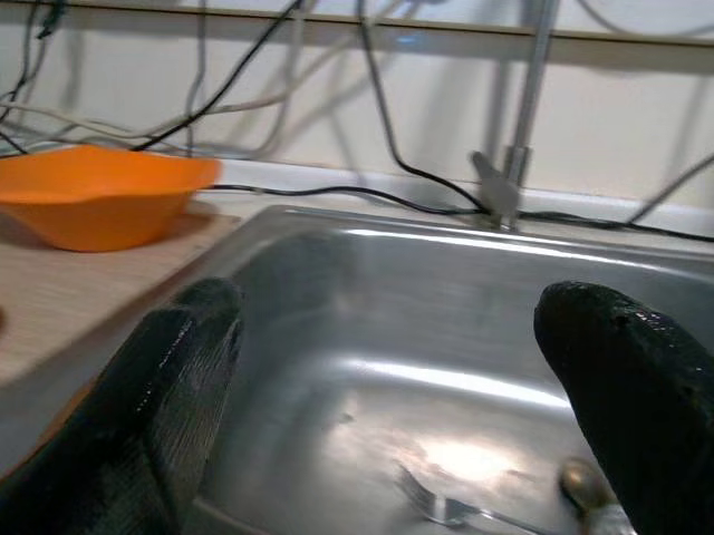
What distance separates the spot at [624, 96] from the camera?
0.494 metres
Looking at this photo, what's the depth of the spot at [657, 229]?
0.520 metres
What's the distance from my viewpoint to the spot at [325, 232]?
0.469 metres
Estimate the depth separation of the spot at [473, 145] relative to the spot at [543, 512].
0.146 metres
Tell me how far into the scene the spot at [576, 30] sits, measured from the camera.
0.452 metres
